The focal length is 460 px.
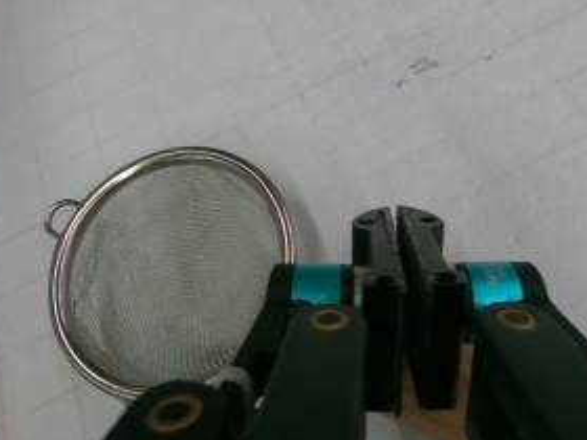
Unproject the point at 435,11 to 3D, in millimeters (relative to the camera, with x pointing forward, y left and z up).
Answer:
(152, -49, 71)

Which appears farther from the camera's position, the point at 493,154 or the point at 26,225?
the point at 26,225

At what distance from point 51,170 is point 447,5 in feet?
0.492

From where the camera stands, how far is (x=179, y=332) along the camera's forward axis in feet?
0.434

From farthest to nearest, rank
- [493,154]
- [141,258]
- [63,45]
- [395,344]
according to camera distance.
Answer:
[63,45] > [141,258] > [493,154] > [395,344]

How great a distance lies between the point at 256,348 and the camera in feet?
0.230

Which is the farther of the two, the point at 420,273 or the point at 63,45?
the point at 63,45

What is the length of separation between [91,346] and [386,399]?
0.098 meters

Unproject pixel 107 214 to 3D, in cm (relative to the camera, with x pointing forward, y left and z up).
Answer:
(15.6, 6.0, 0.2)

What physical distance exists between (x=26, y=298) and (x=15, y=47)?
0.379ft

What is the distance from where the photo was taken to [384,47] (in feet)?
0.499

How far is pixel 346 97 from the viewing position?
0.148m

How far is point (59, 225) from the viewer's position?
161 millimetres

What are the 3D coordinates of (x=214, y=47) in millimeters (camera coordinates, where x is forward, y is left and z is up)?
(174, 28, 64)

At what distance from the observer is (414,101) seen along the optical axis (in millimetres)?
140

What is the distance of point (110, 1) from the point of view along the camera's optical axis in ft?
0.660

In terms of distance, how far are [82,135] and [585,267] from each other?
0.169m

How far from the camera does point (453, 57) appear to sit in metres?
0.143

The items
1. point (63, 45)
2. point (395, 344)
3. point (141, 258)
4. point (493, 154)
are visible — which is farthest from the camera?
point (63, 45)

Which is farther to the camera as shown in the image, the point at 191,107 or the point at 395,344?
the point at 191,107

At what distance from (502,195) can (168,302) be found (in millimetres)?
100

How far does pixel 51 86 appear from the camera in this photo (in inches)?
7.46
